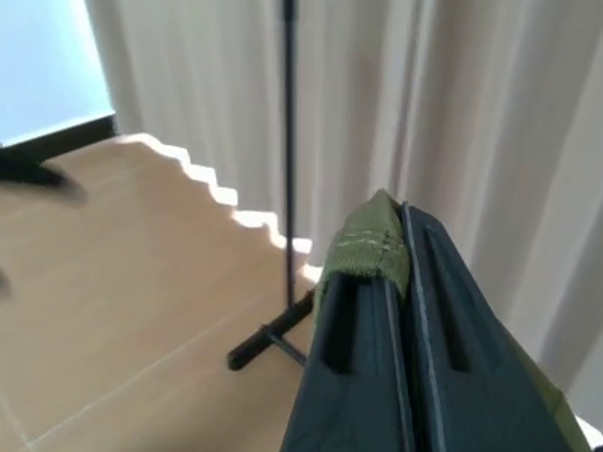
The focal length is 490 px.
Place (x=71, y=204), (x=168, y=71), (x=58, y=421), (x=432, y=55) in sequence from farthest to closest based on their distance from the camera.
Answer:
(x=71, y=204)
(x=168, y=71)
(x=58, y=421)
(x=432, y=55)

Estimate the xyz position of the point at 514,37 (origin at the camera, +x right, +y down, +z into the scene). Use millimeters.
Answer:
(313, -278, 694)

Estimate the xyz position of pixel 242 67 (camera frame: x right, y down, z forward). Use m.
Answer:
(-0.127, -0.355, 1.130)

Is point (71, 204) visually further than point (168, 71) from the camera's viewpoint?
Yes

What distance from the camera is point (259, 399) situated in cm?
104.0

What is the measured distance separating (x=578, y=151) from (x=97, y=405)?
1.038m

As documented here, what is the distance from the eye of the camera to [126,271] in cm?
136.2

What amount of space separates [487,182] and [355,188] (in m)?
0.283

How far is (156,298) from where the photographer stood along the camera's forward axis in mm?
1282

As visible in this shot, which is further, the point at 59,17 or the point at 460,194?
the point at 59,17

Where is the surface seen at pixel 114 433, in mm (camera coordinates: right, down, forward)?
(-373, 418, 1014)

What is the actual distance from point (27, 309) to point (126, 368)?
0.358 metres

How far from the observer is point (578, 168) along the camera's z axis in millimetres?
716

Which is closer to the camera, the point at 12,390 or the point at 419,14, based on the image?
the point at 419,14

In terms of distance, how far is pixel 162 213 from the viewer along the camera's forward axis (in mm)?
1546

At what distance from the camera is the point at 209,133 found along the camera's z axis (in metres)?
1.363

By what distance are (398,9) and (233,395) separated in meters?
0.817

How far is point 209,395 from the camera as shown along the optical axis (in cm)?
105.7

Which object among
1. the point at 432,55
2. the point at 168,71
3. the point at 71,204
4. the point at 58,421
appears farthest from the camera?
the point at 71,204

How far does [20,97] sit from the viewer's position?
5.949ft

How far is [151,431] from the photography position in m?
1.003

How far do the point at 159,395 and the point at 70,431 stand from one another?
0.600 feet

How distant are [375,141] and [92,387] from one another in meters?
0.797
